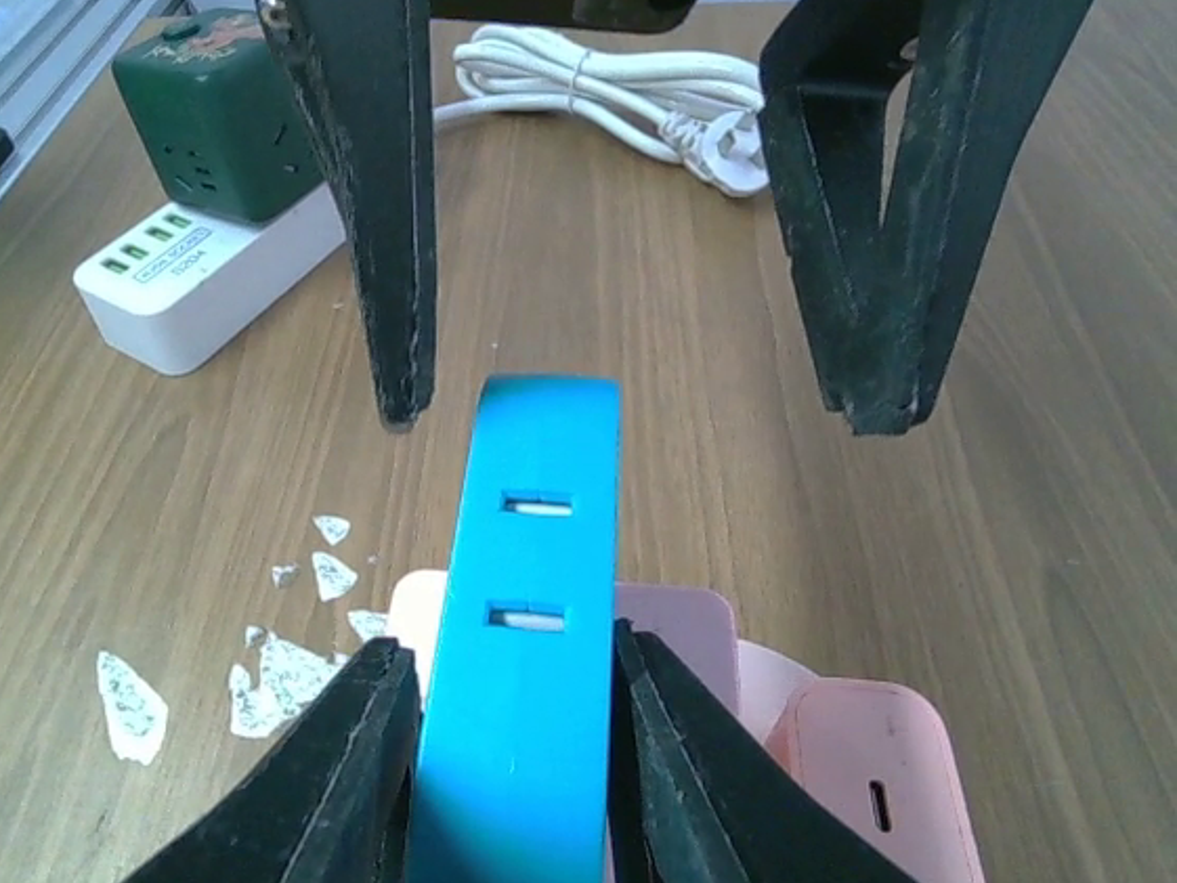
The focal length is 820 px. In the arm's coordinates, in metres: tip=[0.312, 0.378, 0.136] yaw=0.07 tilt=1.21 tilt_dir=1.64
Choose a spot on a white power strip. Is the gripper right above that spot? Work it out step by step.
White power strip: at (181, 282)
Where the gripper would land: (513, 681)
Offset right in the picture ≈ -0.118 m
Offset up in the picture ≈ 0.190 m
Picture right, in the arm's axes = (cos(yaw), sin(yaw)) = (cos(0.07), sin(0.07)) = (0.998, 0.070)
Picture up, in the arm's axes = (-sin(yaw), cos(yaw)) = (-0.070, 0.998)
Move = offset right × picture right + offset up × picture up = -0.118 × (0.998, 0.070) + 0.190 × (-0.070, 0.998) = (-0.131, 0.181) m
New position = tip + move = (0.312, 0.378) + (-0.131, 0.181) = (0.181, 0.559) m
Length of the move = √((-0.131)² + 0.181²) = 0.223 m
Lined up (within 0.02 m)? 0.223 ≥ 0.02, so no
